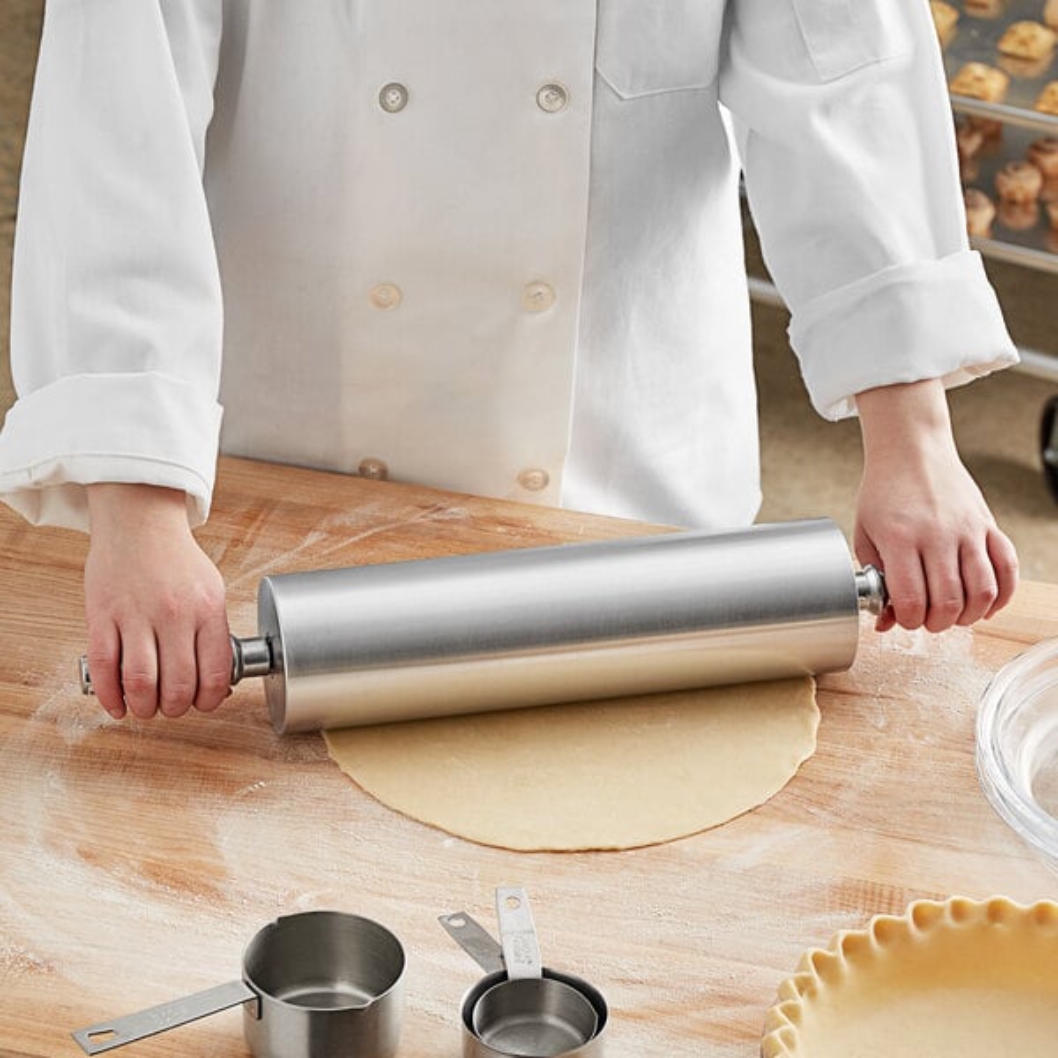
Report the point-to-point distance between the aluminum rolling pin near (554, 625) and the surface at (663, 743). Report lengths in feet. Number only.
=> 0.3
How far is the rolled-out dough from me, looking through this camera (feet)? Number only.
=> 5.4
Quick sanity check: the aluminum rolling pin more than 4 feet out from the camera? Reply YES or NO.
=> YES
The surface at (662, 318) — depth (feet)? Number only.
=> 6.5
The surface at (240, 390) or the surface at (663, 743), farther from camera?
=> surface at (240, 390)
